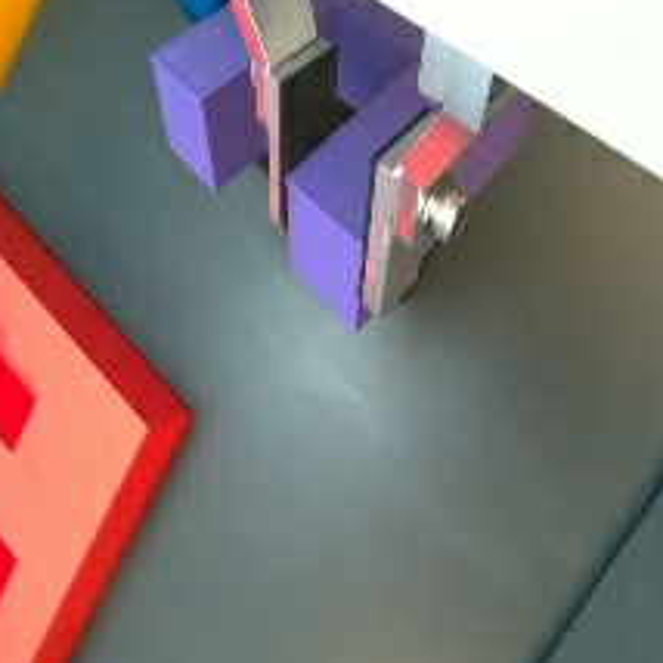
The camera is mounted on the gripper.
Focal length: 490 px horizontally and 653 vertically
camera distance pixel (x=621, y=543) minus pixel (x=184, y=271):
-4.9 centimeters
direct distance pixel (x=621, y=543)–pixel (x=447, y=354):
11.5 centimeters
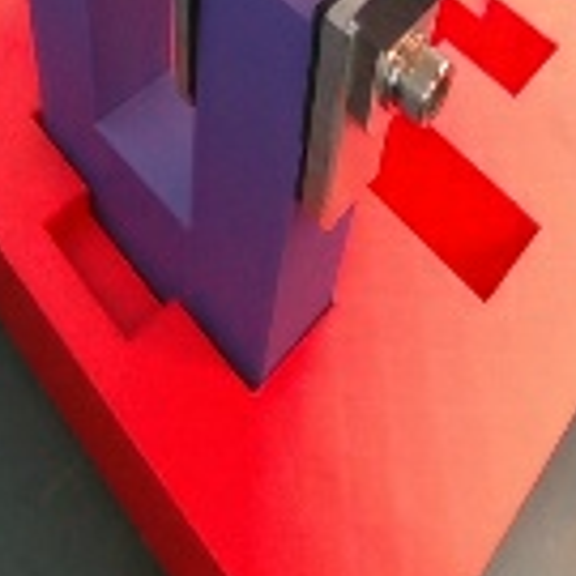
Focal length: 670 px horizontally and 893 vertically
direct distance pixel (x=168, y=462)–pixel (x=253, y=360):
2.9 centimeters
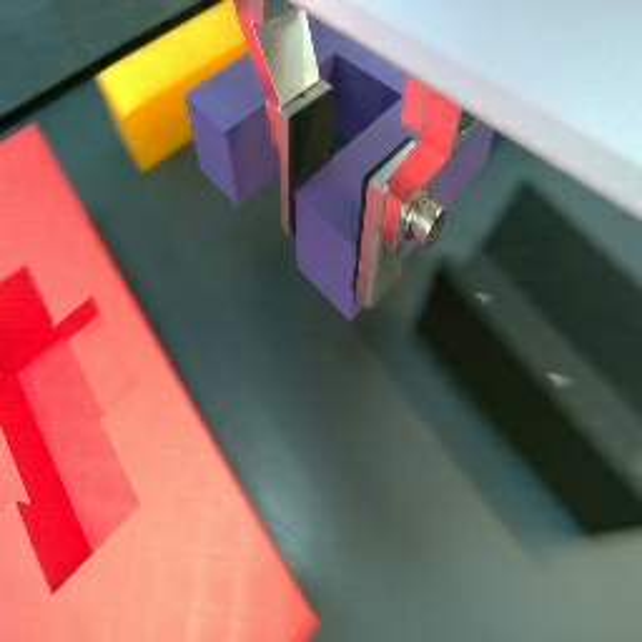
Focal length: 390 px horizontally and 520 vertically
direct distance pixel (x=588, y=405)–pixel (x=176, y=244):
24.8 centimeters
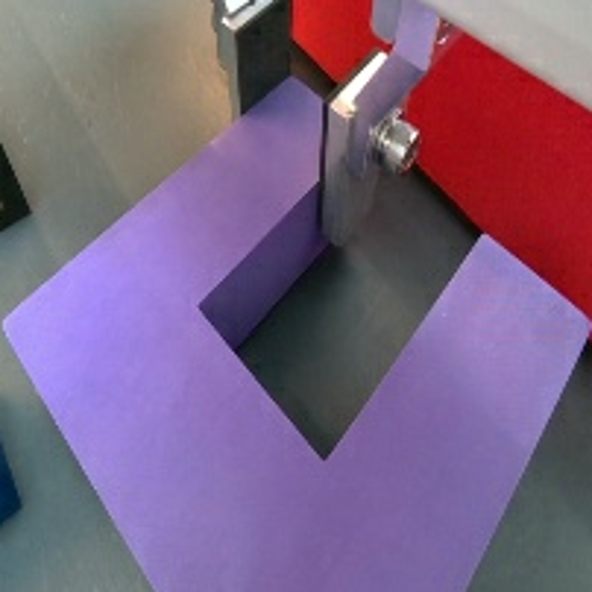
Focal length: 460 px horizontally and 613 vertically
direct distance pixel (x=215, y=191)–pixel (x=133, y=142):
5.6 centimeters
